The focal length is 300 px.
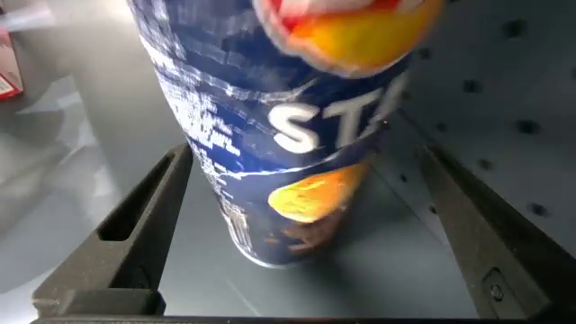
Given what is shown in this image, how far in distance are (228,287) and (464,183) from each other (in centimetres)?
13.2

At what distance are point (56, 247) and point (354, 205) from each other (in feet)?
0.616

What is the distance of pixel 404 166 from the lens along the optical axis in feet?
0.571

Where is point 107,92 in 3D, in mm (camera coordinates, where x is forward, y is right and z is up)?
(244, -150, 58)

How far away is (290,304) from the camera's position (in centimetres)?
16.1

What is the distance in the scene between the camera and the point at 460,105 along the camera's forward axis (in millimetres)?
124

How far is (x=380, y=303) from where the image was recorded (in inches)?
6.28

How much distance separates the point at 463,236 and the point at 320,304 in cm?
9.5

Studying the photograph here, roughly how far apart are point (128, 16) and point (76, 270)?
1.004 feet

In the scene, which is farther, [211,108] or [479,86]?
[479,86]

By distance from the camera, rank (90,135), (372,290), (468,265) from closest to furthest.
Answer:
(468,265), (372,290), (90,135)

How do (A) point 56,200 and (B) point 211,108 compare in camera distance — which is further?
(A) point 56,200

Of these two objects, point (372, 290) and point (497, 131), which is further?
point (372, 290)

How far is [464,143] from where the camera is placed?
0.131m

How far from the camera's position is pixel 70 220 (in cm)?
18.8

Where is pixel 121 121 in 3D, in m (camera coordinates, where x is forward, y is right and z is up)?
(0.227, -0.129, 0.031)

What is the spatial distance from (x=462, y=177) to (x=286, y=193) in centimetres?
5.8

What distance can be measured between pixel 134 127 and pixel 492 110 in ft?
0.741

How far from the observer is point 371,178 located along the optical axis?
7.83 inches

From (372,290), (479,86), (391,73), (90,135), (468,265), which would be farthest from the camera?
(90,135)

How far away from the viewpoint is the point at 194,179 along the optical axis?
0.199 m

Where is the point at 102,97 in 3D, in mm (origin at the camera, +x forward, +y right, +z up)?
(242, -153, 53)

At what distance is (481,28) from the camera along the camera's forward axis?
102 mm
